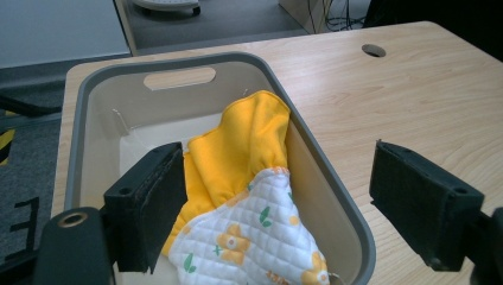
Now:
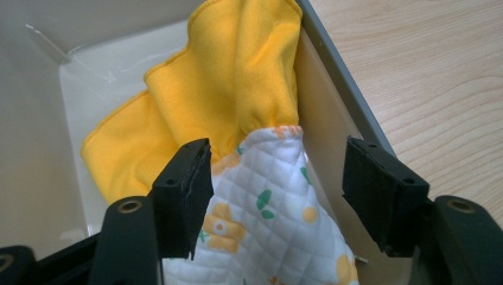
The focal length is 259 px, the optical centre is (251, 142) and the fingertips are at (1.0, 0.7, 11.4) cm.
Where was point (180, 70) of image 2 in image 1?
[212, 140]
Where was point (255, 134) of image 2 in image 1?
[261, 173]
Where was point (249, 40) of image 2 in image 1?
[260, 121]
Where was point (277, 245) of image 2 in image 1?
[272, 244]
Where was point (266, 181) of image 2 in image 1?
[266, 202]
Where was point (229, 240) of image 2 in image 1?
[237, 253]
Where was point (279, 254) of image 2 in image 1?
[274, 251]
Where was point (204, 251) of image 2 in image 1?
[218, 263]
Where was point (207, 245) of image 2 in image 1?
[220, 257]
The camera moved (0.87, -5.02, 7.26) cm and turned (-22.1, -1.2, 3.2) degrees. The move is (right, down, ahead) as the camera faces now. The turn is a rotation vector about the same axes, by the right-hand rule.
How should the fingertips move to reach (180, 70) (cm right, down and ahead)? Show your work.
Match in image 1: (212, 140)
Lens distortion: small
Without the rotation = (212, 140) rotated by (22.1, 1.2, -3.2) degrees = (212, 37)
Disparity in y = 37 - 70 = -33 px
Pixels from centre = 37 - 142 = -105 px
Depth = (focal length × move down - pixels from centre × move ahead) / disparity = (259 × (-5.02) - (-105) × 7.26) / (-33) = (-1300.18 - (-762.3)) / (-33) = -537.88 / (-33) = 16.3 cm
Right of the camera = (x - centre x) × depth / focal length = (180 - 251) × 16.3 / 259 = -4.5 cm
Down from the camera = (y - centre y) × depth / focal length = (70 - 142) × 16.3 / 259 = -4.5 cm
Offset = (right, down, depth) - fingertips = (-4.5, -4.5, 16.3) - (1.0, 0.7, 11.4) = (-5.5, -5.2, 4.9) cm
Would closing now pinch that exact spot? no
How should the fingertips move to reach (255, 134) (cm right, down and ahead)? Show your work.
Match in image 1: (261, 173)
Lens distortion: small
Without the rotation = (261, 173) rotated by (22.1, 1.2, -3.2) degrees = (266, 70)
Disparity in y = 70 - 134 = -64 px
Pixels from centre = 70 - 142 = -72 px
Depth = (focal length × move down - pixels from centre × move ahead) / disparity = (259 × (-5.02) - (-72) × 7.26) / (-64) = (-1300.18 - (-522.72)) / (-64) = -777.46 / (-64) = 12.1 cm
Right of the camera = (x - centre x) × depth / focal length = (255 - 251) × 12.1 / 259 = 0.2 cm
Down from the camera = (y - centre y) × depth / focal length = (134 - 142) × 12.1 / 259 = -0.4 cm
Offset = (right, down, depth) - fingertips = (0.2, -0.4, 12.1) - (1.0, 0.7, 11.4) = (-0.8, -1.1, 0.7) cm
Would closing now pinch that exact spot? maybe
